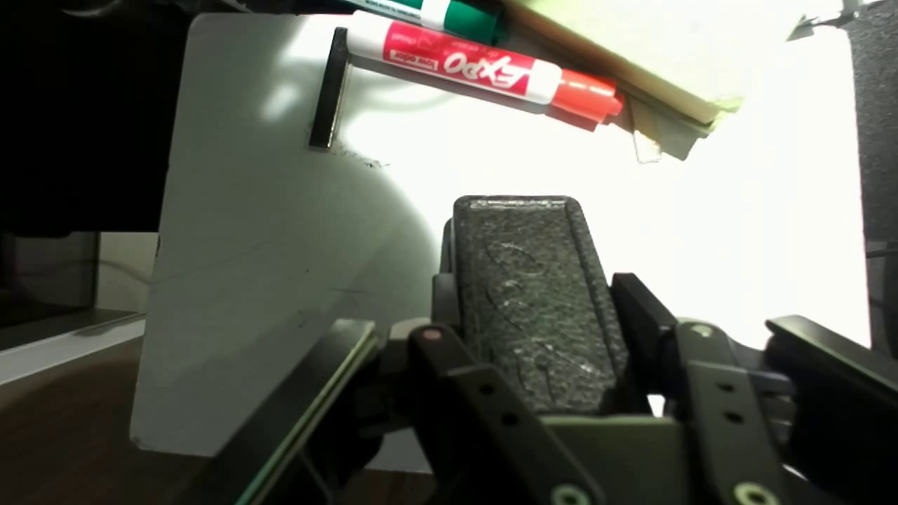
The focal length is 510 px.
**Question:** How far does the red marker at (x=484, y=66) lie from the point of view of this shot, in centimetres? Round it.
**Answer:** 22 cm

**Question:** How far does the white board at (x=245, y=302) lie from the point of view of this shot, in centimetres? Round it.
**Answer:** 23 cm

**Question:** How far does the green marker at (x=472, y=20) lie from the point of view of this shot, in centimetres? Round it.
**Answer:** 21 cm

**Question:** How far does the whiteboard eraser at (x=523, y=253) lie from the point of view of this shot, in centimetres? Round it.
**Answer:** 17 cm

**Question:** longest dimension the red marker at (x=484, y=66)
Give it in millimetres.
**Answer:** 120 mm

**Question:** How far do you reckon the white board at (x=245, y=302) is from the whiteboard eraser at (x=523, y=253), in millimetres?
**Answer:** 131 mm

